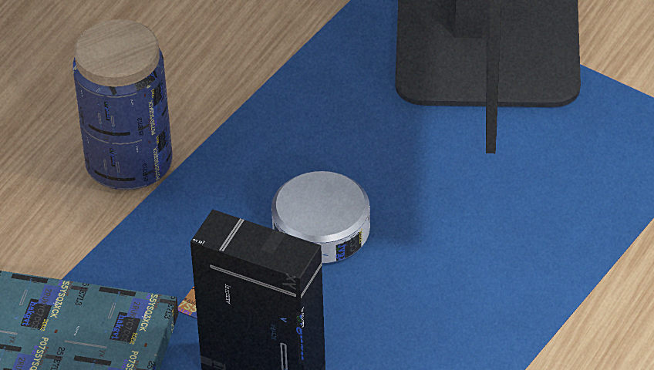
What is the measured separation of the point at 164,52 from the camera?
7.986 feet

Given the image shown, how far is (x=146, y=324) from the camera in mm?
2170

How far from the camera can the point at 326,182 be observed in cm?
226.3

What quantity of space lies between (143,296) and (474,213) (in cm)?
30.6

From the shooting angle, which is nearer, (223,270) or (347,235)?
(223,270)

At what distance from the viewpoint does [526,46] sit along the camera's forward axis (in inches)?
95.01

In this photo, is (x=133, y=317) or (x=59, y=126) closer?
(x=133, y=317)

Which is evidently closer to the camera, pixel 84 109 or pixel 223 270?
pixel 223 270

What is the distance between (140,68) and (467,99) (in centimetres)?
32.7

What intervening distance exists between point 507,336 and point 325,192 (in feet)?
0.682

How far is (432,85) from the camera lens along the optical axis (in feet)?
7.810

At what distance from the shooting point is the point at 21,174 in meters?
2.328

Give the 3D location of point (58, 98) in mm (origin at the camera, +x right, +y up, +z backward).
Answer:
(-247, 80, -2395)

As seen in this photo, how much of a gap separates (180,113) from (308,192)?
18.4cm

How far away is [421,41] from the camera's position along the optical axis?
7.944 ft

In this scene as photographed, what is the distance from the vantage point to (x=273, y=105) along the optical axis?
2381 mm

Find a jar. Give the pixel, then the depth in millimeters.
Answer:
[123, 105], 2228 millimeters

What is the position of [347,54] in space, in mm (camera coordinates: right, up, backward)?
(19, 122, -2426)
